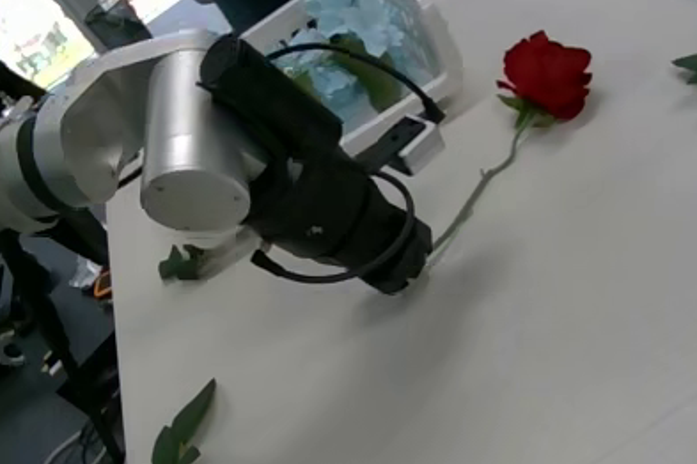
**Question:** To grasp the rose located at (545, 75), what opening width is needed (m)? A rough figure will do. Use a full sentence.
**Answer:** The width across the rose located at (545, 75) works out to 0.06 metres.

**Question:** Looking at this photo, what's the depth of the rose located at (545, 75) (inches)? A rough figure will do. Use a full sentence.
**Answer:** In camera coordinates, the rose located at (545, 75) has a depth of 26 inches.

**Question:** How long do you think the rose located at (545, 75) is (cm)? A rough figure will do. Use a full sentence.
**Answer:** The longest measurement of the rose located at (545, 75) is around 9 centimetres.

